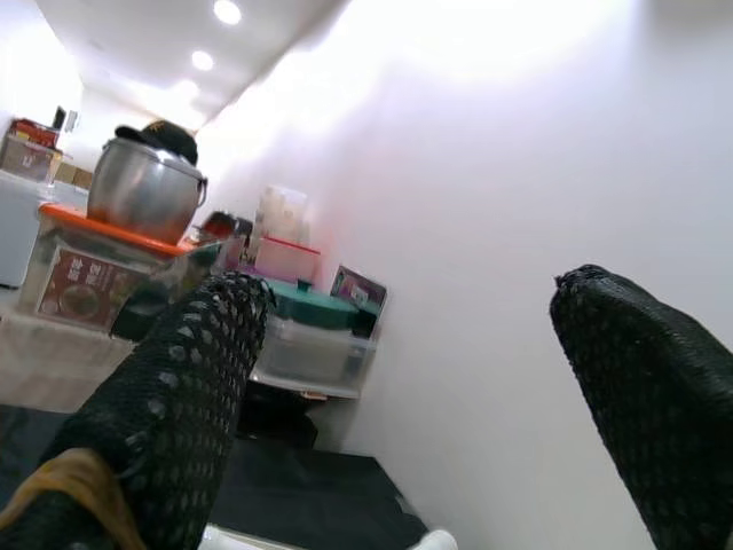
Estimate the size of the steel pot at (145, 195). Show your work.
True span: about 21.1 cm
Endpoints: (134, 232), (160, 150)
Span in pixels = sqrt((160 - 134)^2 + (232 - 150)^2) = 86 px
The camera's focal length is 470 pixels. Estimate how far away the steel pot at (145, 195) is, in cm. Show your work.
Depth = focal length * true span / span in pixels = 470 * 21.1 / 86 = 115.3 cm
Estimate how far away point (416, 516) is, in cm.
82.2
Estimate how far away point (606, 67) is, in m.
0.782
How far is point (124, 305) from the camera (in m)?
1.124
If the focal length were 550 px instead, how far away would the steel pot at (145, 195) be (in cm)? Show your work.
Depth = focal length * true span / span in pixels = 550 * 21.1 / 86 = 134.9 cm
